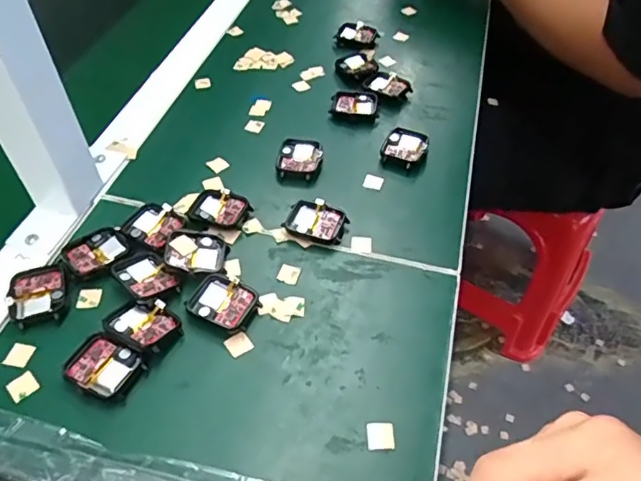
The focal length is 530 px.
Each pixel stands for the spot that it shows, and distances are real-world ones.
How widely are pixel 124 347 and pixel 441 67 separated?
1.414 ft

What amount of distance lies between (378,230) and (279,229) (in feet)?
0.259

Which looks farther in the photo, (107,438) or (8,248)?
(8,248)

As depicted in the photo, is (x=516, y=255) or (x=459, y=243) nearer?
(x=459, y=243)

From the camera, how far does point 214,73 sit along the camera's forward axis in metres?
0.551

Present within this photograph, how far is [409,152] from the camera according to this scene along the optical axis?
47.2cm

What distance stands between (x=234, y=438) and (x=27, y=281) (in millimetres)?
189

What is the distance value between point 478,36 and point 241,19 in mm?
274

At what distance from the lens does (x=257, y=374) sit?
0.341 m

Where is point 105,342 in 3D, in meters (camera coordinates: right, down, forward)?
(-0.141, 0.066, 0.344)

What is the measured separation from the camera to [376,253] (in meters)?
0.407

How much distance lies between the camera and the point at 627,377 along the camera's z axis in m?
1.164

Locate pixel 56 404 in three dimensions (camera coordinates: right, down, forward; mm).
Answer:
(-163, 101, 326)

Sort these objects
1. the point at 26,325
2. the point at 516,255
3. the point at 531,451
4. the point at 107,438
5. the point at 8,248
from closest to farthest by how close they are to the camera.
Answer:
the point at 531,451, the point at 107,438, the point at 26,325, the point at 8,248, the point at 516,255

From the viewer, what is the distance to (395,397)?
13.17 inches

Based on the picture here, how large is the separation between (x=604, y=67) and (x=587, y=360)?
2.709 ft

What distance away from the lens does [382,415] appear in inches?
12.88

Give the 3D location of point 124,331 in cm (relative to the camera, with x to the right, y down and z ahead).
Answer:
(-12.7, 5.9, 34.2)

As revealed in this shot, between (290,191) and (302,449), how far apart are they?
214 millimetres

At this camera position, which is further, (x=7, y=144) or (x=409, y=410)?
(x=7, y=144)

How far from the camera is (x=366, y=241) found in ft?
1.358

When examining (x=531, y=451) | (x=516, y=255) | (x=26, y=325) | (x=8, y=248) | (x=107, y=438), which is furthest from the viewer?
(x=516, y=255)

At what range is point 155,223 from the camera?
41.2 cm
